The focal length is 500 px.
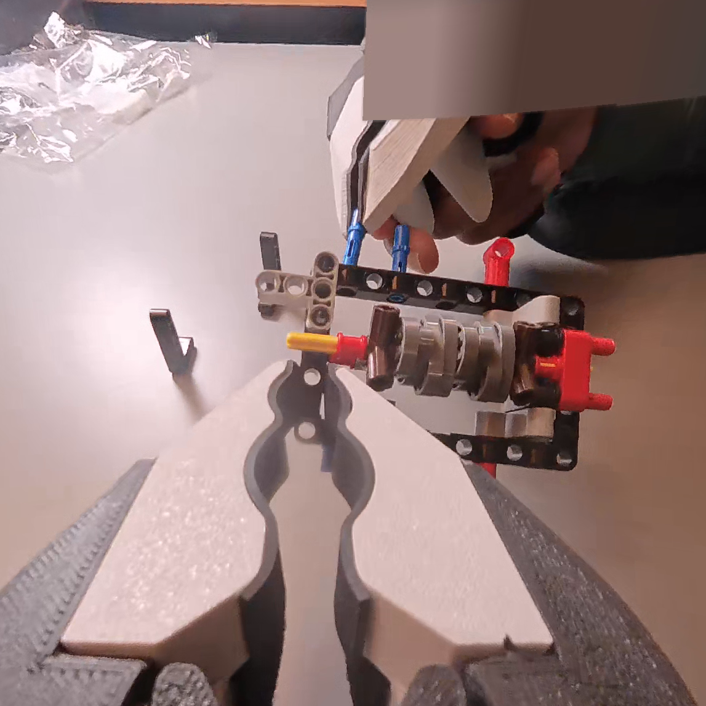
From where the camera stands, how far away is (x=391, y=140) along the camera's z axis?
0.564ft

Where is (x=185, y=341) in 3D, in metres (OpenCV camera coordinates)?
(-0.089, -0.004, 0.255)

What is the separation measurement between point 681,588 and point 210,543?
184 millimetres

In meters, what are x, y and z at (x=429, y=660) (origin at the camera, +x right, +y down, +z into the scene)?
(0.010, 0.041, 0.061)

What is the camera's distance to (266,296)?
144 millimetres

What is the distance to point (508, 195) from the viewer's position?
0.248 m

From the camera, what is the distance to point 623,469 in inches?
8.44

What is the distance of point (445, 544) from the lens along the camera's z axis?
7.7 centimetres

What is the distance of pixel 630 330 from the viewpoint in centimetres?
27.7

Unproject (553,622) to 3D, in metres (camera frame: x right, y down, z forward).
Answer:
(0.027, 0.037, 0.065)

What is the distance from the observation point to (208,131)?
17.86 inches

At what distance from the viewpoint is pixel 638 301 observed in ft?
0.963

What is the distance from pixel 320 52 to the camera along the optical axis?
58.9 centimetres

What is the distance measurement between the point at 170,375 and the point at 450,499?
0.197 m
